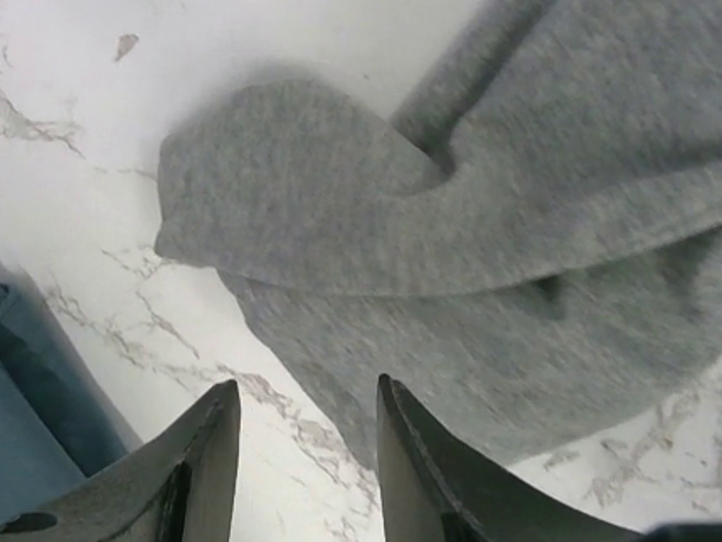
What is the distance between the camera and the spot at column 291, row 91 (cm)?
21.5
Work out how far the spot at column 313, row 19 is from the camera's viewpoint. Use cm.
22.7
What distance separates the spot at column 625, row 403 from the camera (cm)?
21.5
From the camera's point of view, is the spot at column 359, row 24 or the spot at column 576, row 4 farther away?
spot at column 359, row 24
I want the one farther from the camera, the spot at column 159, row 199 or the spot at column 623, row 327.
spot at column 159, row 199
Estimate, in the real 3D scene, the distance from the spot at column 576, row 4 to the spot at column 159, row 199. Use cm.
14.7
